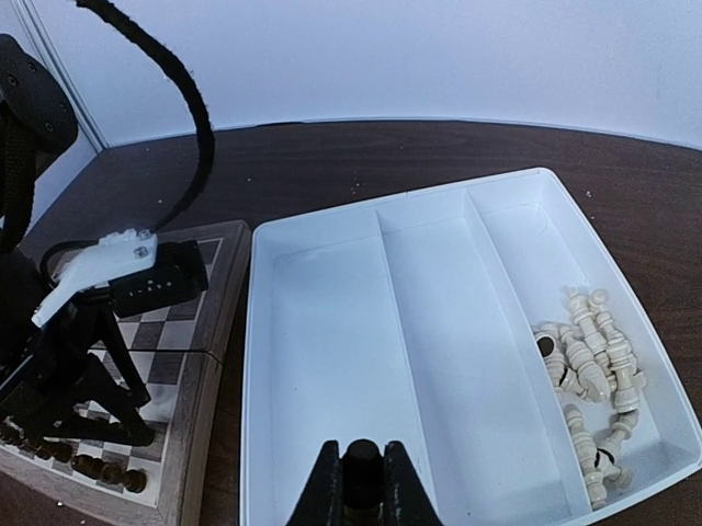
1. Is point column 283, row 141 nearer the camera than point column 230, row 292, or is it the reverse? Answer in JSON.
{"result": "point column 230, row 292"}
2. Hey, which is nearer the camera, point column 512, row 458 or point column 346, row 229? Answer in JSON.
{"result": "point column 512, row 458"}
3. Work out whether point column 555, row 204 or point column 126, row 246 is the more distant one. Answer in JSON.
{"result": "point column 555, row 204"}
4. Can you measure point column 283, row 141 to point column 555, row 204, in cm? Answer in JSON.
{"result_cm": 35.5}
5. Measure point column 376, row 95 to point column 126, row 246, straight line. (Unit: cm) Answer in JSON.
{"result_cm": 41.5}
